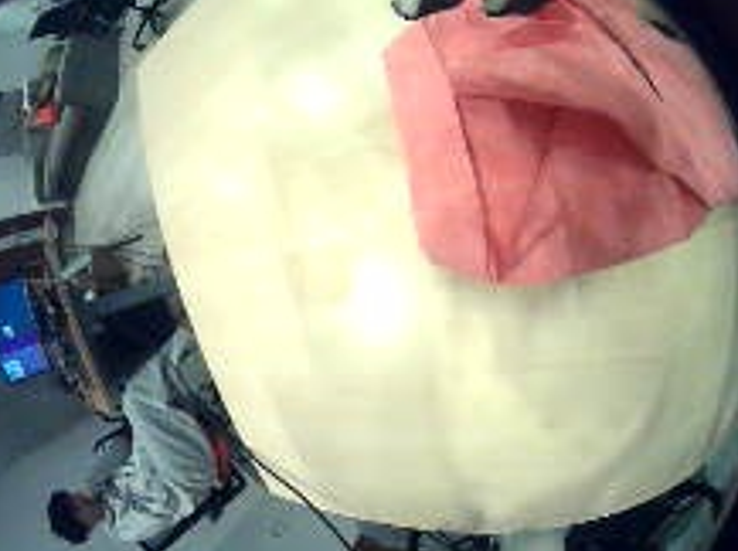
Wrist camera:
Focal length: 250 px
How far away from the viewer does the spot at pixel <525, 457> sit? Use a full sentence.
The spot at pixel <525, 457> has a depth from the camera of 7.2 inches.
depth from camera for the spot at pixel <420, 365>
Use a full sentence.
The spot at pixel <420, 365> lies at roughly 7.9 inches from the camera.
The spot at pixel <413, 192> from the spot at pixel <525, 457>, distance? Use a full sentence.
The distance of the spot at pixel <413, 192> from the spot at pixel <525, 457> is about 9.7 inches.
